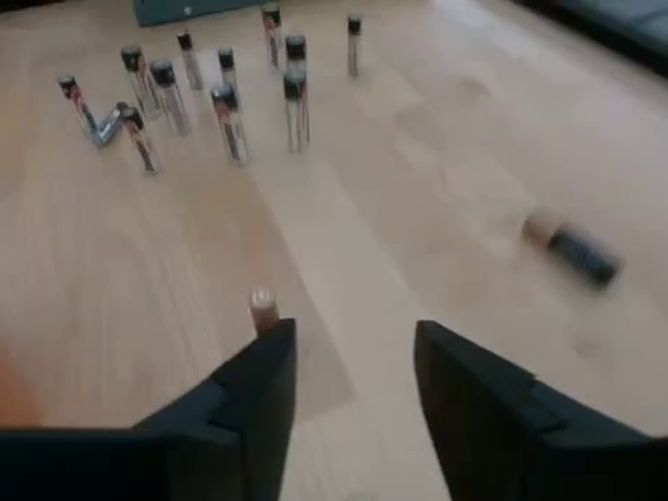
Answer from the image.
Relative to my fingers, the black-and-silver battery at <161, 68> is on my left.
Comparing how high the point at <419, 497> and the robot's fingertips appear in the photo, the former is lower.
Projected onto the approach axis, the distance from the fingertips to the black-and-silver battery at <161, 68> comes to 21.5 cm.
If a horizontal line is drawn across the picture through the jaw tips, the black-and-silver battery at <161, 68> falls above it.
